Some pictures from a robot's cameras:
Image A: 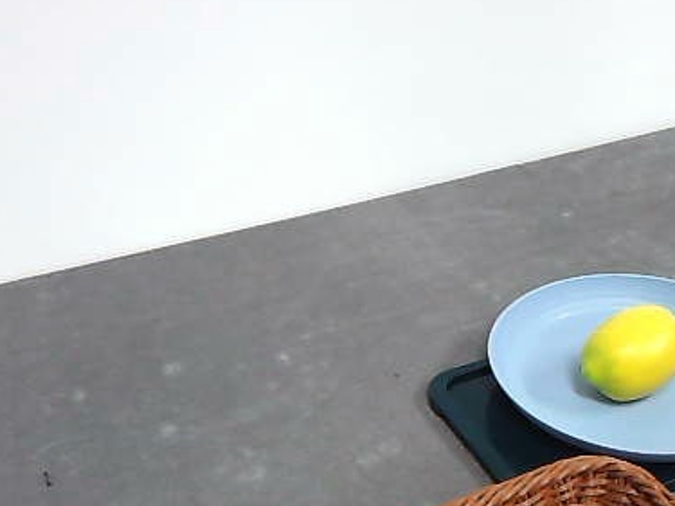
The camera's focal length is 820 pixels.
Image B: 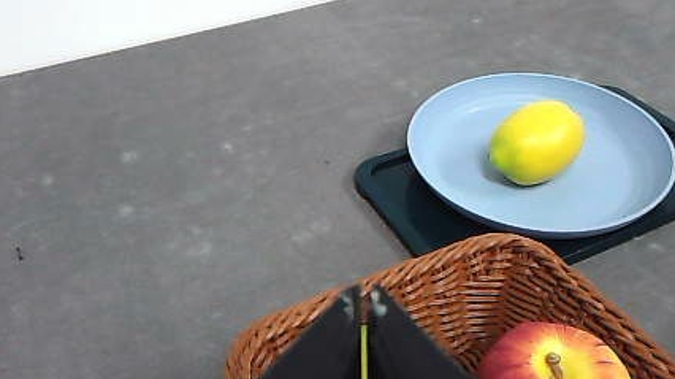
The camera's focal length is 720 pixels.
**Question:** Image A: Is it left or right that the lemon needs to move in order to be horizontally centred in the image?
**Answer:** left

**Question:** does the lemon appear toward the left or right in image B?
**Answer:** right

